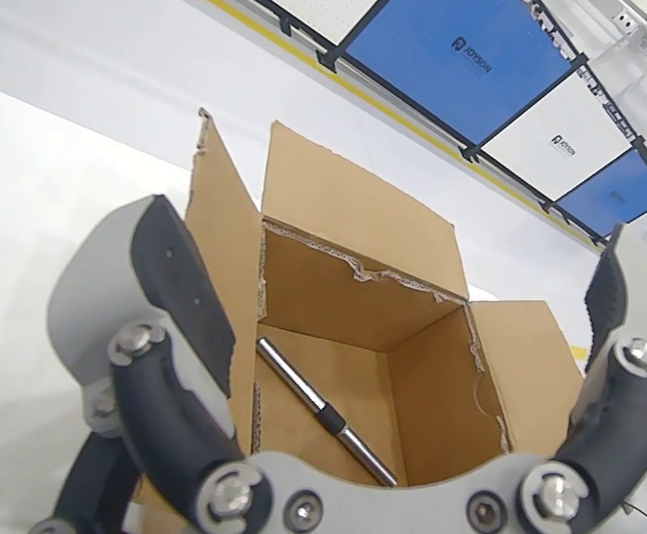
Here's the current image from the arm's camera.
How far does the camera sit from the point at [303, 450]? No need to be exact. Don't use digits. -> Forty-nine centimetres
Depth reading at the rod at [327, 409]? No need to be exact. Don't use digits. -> Fifty-two centimetres
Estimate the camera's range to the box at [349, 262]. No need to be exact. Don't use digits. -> Forty-six centimetres
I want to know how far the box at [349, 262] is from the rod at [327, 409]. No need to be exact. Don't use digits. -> Eighteen centimetres
